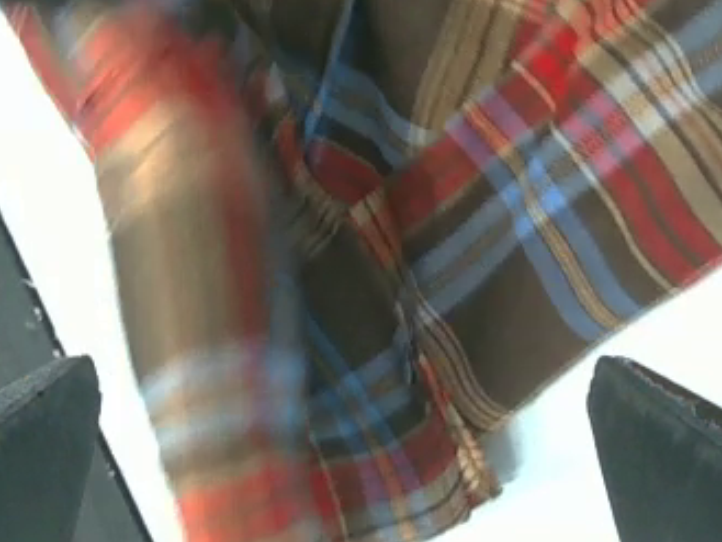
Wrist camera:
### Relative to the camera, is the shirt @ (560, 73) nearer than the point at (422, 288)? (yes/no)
Yes.

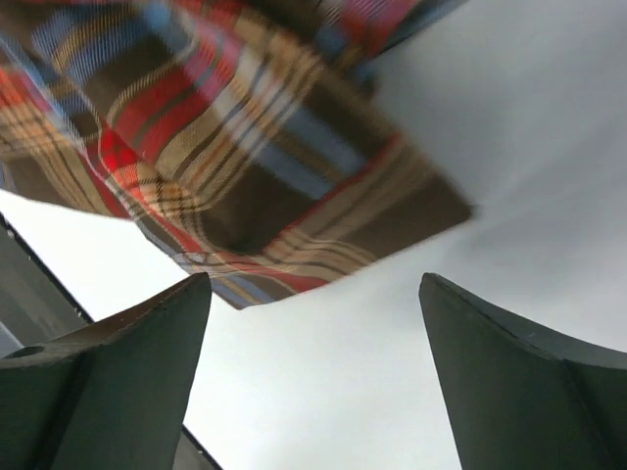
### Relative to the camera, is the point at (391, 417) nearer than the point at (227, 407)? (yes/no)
Yes.

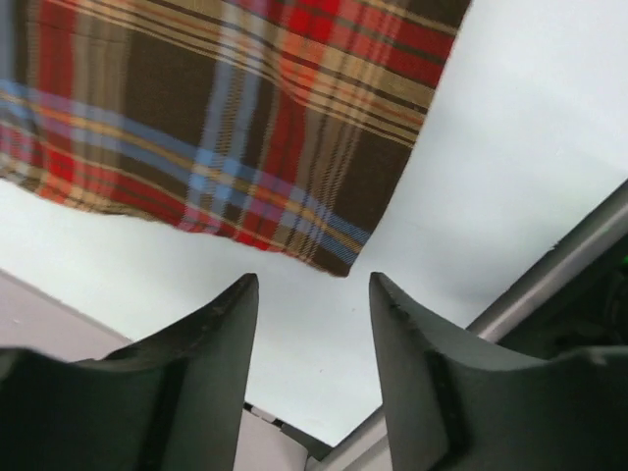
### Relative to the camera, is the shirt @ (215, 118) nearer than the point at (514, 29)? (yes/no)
No.

